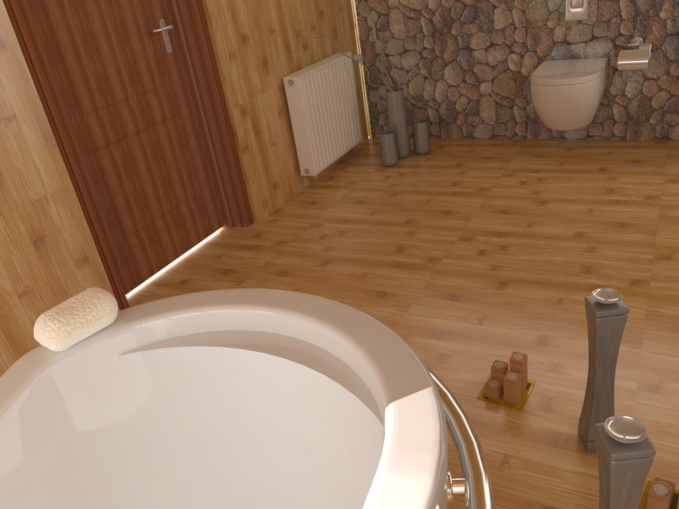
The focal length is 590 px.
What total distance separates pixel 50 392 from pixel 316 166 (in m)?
2.64

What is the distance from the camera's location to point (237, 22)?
119 inches

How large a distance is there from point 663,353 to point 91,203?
228 centimetres

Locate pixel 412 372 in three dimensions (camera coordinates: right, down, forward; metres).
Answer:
(0.12, 0.19, 0.94)

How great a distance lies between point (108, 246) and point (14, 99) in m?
0.79

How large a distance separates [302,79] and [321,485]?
2.62 metres

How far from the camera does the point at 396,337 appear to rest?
1.03m

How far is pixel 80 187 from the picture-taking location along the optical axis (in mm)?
2345

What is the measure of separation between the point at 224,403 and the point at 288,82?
247 cm

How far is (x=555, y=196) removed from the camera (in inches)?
121

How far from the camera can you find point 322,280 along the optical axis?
8.72 ft

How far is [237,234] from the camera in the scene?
3.25 m

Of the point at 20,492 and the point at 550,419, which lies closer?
the point at 20,492

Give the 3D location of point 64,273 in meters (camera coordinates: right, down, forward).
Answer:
(-1.07, 0.07, 2.29)

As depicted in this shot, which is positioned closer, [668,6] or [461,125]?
[668,6]

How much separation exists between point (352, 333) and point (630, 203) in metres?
2.34

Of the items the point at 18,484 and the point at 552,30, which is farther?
the point at 552,30

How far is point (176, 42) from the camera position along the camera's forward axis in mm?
2882

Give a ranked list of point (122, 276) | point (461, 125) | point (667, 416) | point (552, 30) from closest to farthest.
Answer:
1. point (667, 416)
2. point (122, 276)
3. point (552, 30)
4. point (461, 125)

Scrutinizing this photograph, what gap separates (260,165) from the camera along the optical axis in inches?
131

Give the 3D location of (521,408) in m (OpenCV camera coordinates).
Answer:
(0.55, 0.47, 1.77)

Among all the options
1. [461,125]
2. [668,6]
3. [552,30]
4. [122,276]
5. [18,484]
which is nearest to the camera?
[18,484]

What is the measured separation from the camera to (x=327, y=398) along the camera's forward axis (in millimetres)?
1159
